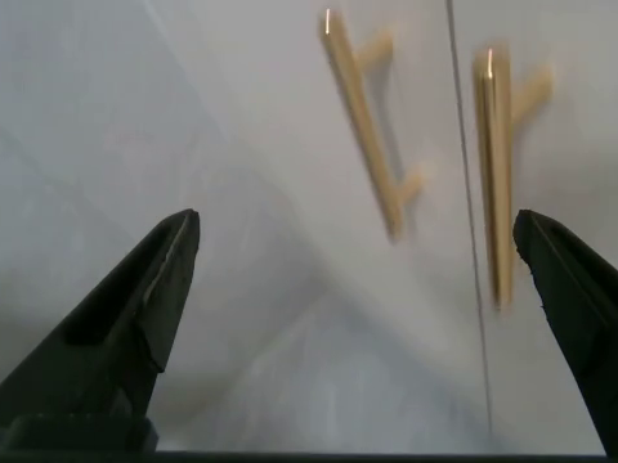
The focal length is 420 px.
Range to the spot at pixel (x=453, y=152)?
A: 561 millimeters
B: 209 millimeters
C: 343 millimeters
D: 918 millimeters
B
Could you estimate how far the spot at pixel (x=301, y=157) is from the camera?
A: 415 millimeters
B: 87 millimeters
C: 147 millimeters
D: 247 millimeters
A
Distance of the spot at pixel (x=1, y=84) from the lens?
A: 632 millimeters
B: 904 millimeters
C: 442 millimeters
C
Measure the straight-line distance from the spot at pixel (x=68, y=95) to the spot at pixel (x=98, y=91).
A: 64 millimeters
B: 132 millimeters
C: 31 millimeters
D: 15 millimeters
C
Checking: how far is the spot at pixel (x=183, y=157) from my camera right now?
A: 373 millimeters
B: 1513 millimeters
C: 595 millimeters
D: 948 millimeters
C
